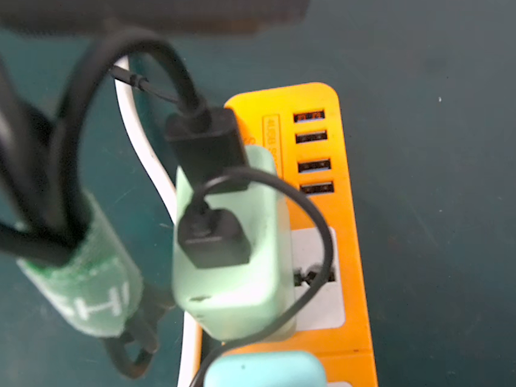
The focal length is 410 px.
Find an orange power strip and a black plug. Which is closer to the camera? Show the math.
Orange power strip: at (289, 117), depth ~ 15.5 cm
Black plug: at (212, 239), depth ~ 9.7 cm
Compare the depths: 9.7 < 15.5
Answer: black plug
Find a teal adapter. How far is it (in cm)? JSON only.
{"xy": [233, 297], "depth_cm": 10.1}
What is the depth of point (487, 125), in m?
0.194
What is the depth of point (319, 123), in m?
0.152
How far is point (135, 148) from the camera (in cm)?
20.7
